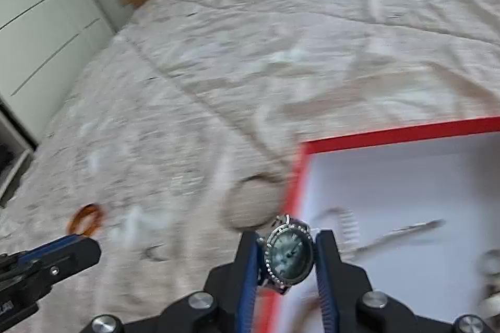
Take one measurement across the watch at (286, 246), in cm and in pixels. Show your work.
Physical span ≈ 2.8 cm
Edge pixels: (286, 214), (288, 289)
Apparent span = √((288 - 286)² + (289 - 214)²) = 75 px
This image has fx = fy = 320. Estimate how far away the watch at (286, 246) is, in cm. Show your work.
Depth = focal length · physical span / apparent span = 320 · 2.8 / 75 = 11.9 cm
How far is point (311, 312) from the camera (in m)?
0.218
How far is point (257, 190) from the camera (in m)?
0.327
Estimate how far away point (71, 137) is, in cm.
73.7
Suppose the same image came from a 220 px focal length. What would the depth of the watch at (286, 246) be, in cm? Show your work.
Depth = focal length · physical span / apparent span = 220 · 2.8 / 75 = 8.2 cm
